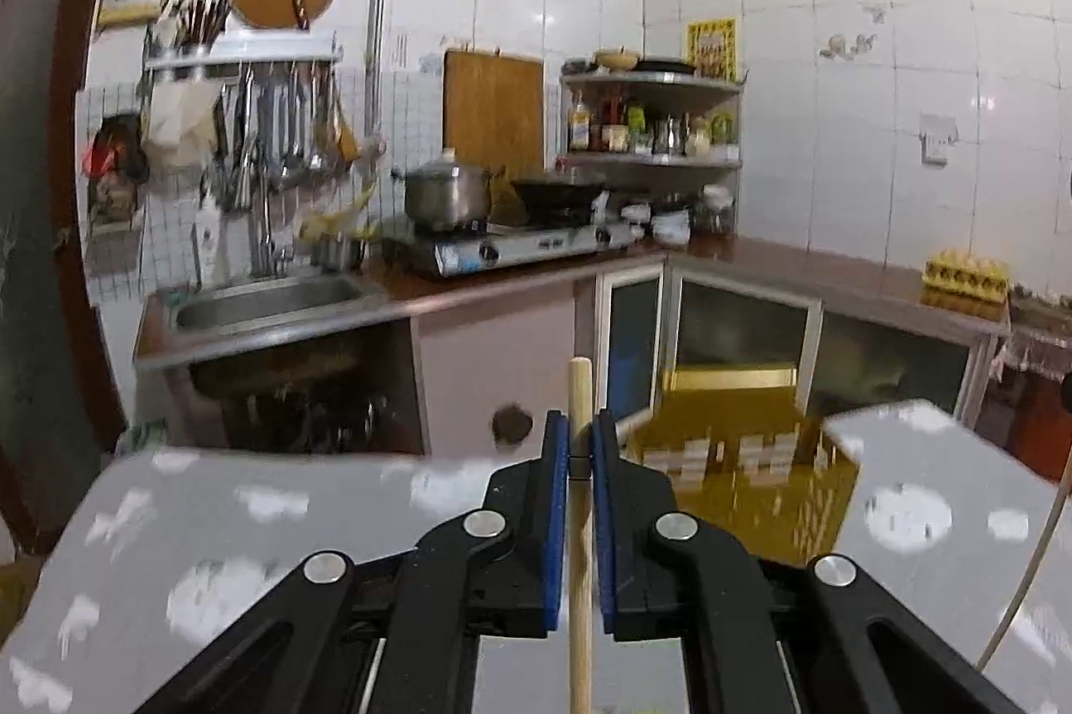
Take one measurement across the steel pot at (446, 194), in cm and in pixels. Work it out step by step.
Actual size ≈ 24.6 cm
Edge pixels: (405, 206), (490, 180)
Size in the image = √((490 - 405)² + (206 - 180)²) = 89 px
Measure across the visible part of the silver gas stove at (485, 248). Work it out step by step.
Actual size ≈ 68.8 cm
Edge pixels: (381, 247), (609, 250)
Size in the image = √((609 - 381)² + (250 - 247)²) = 228 px
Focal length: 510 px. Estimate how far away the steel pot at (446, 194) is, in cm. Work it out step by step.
Depth = focal length × actual size / size in the image = 510 × 24.6 / 89 = 141.0 cm
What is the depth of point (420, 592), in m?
0.056
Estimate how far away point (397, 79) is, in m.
1.491
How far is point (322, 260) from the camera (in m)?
1.378
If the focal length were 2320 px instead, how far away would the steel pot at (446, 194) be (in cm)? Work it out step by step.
Depth = focal length × actual size / size in the image = 2320 × 24.6 / 89 = 641.3 cm
